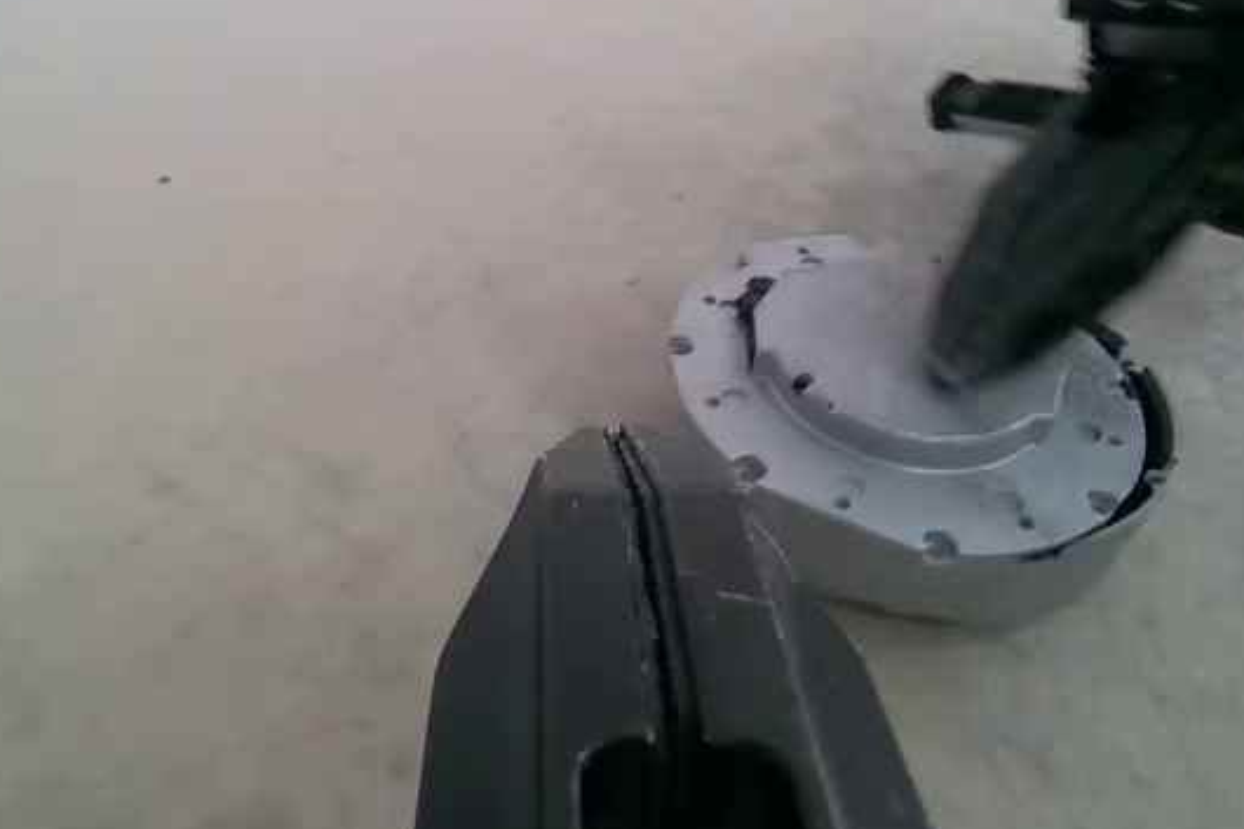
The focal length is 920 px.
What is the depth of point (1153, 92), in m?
0.169
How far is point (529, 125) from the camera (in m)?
0.326
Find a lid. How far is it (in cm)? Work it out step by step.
Pixel: (921, 442)
Edge pixels: (669, 348), (1136, 525)
Apparent span = √((1136 − 669)² + (525 − 348)²) = 499 px
Real span ≈ 9.1 cm
Depth = focal length × real span ÷ apparent span = 920 × 9.1 ÷ 499 = 16.8 cm
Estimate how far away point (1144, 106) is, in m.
0.168
